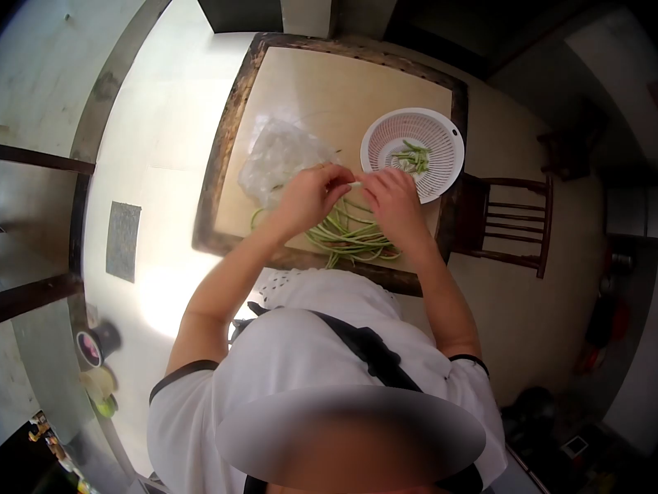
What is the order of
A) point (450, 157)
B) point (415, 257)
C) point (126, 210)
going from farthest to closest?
point (126, 210)
point (450, 157)
point (415, 257)

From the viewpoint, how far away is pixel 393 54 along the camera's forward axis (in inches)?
23.93

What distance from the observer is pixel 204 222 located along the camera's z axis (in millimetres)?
634

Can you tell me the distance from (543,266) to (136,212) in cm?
210.3

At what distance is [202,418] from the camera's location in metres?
0.148

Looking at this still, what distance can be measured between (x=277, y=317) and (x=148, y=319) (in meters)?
1.513

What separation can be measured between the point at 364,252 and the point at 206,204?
0.447m

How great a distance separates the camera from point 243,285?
0.320m

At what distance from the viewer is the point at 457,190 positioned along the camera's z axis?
652 millimetres

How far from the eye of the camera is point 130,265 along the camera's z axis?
1.251m

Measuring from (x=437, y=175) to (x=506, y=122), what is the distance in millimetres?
1587

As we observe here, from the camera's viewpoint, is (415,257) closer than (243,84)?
Yes

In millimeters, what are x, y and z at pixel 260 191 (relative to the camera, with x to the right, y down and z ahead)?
(-149, -122, 528)

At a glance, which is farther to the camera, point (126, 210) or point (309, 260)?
point (126, 210)

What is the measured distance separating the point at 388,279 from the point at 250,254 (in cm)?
44.9

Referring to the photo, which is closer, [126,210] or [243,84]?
[243,84]

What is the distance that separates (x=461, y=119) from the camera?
0.634 metres

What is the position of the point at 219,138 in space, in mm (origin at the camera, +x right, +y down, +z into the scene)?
(-306, -306, 617)

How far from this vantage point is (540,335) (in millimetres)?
1931

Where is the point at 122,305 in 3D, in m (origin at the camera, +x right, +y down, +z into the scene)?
(-1.405, 0.400, 1.258)

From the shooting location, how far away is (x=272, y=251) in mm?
317

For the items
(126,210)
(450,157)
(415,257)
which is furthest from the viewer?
(126,210)

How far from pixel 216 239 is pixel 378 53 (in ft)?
2.459
